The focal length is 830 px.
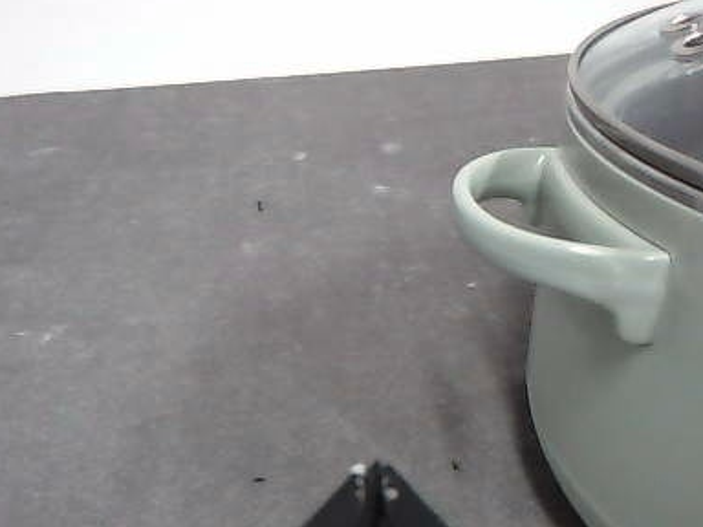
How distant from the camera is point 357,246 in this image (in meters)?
0.470

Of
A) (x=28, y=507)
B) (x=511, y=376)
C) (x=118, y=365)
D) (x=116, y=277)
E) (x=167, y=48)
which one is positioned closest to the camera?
(x=28, y=507)

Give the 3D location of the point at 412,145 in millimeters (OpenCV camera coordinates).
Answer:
(44, -83, 595)

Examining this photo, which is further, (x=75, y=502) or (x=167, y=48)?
(x=167, y=48)

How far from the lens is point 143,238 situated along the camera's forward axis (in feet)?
1.620

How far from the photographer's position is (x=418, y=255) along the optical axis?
1.489ft

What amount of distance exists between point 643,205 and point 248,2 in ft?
1.986

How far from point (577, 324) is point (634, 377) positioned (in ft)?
0.090

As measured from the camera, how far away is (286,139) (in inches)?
24.42

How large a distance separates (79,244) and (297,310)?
0.156 metres

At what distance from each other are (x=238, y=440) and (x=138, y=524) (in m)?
0.053

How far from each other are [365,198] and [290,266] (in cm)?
9.2

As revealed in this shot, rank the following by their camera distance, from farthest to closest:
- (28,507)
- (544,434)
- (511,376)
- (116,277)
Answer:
1. (116,277)
2. (511,376)
3. (28,507)
4. (544,434)

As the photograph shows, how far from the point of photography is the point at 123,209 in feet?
1.749

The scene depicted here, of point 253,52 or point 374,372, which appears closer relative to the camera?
point 374,372

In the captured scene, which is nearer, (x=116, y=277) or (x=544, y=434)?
(x=544, y=434)

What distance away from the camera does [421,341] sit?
0.383 meters

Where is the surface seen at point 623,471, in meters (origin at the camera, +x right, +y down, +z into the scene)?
(0.077, 0.059, 0.229)

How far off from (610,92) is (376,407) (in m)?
0.155

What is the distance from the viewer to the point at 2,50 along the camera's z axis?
744 millimetres

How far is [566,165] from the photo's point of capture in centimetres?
23.8

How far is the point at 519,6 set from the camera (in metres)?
0.768

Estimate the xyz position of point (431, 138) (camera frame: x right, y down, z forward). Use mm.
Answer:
(57, -90, 604)
